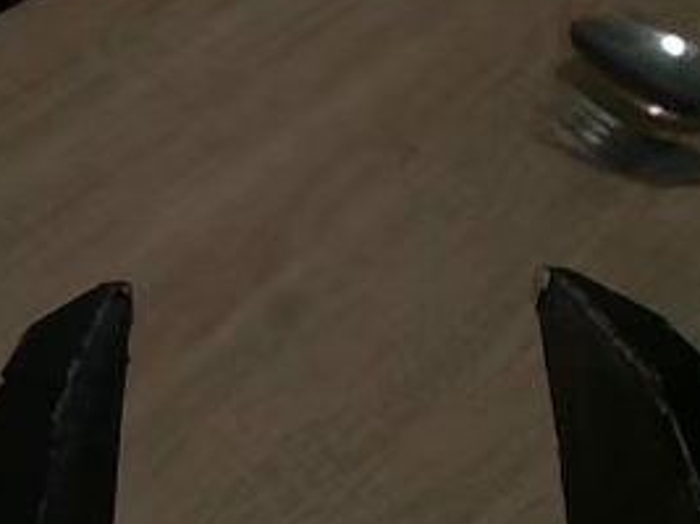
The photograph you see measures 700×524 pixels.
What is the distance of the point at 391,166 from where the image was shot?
0.373 m

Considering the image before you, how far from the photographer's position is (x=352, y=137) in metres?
0.388

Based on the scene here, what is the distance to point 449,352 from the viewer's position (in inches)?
12.10

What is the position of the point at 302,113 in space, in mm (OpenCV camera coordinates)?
(-18, -57, 404)

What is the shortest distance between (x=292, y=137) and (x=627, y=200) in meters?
0.121

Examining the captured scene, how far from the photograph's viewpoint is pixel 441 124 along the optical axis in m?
0.385

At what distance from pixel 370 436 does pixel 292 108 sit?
0.158 m

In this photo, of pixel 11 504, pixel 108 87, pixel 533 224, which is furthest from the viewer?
pixel 108 87

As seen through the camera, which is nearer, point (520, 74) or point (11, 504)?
point (11, 504)

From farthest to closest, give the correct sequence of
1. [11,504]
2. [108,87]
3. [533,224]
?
[108,87]
[533,224]
[11,504]

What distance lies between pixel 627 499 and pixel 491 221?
0.258 m

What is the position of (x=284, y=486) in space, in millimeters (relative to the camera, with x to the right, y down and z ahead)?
(-17, 57, 282)

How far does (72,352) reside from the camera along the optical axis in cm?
9.1

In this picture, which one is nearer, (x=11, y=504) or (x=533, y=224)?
(x=11, y=504)

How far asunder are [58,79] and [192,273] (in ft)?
0.493

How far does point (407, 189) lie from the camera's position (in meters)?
0.362

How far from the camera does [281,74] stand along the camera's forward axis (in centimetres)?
42.5

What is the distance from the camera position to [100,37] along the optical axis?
0.468m

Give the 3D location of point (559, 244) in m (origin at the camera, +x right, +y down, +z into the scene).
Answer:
(0.062, -0.006, 0.332)

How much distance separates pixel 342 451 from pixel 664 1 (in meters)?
0.237

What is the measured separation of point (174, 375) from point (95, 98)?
16.4cm

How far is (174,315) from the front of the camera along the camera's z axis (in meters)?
0.334
